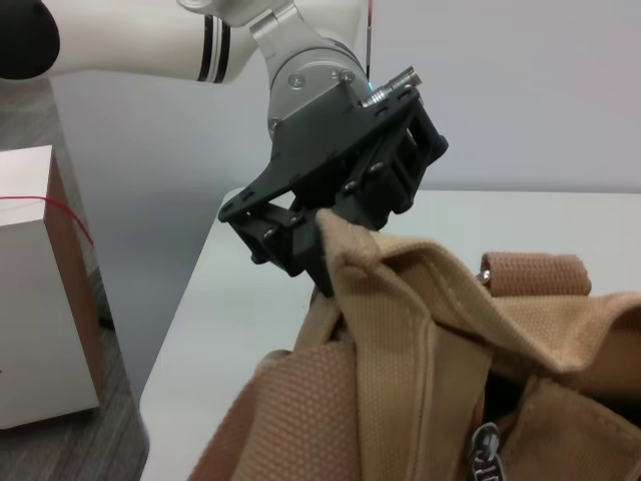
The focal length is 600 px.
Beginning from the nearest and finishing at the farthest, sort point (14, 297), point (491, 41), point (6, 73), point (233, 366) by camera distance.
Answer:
point (6, 73)
point (233, 366)
point (491, 41)
point (14, 297)

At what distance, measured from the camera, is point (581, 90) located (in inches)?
30.12

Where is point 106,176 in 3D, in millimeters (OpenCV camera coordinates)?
(-303, -90, 840)

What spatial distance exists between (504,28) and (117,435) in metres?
1.244

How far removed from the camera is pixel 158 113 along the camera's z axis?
2.587 feet

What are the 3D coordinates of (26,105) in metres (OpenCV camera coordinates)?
(-1.608, -0.730, 3.276)

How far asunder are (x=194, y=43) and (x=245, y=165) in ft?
1.338

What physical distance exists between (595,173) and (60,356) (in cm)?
115.0

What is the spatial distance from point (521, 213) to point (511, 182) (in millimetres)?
76

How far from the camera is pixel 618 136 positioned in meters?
0.795

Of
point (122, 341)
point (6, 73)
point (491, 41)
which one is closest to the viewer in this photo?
point (6, 73)

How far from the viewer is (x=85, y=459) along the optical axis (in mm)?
1403

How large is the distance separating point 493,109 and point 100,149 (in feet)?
1.704

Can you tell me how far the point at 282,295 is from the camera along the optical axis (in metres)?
0.633

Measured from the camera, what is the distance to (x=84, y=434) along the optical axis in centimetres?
146.5

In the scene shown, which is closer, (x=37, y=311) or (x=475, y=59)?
(x=475, y=59)

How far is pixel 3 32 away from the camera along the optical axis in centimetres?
36.2

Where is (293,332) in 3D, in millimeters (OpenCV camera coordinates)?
(-32, 87, 585)

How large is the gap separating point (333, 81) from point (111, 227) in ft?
2.102

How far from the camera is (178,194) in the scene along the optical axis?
851 millimetres

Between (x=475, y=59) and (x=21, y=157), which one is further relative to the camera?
(x=21, y=157)

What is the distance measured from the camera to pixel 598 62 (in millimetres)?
746
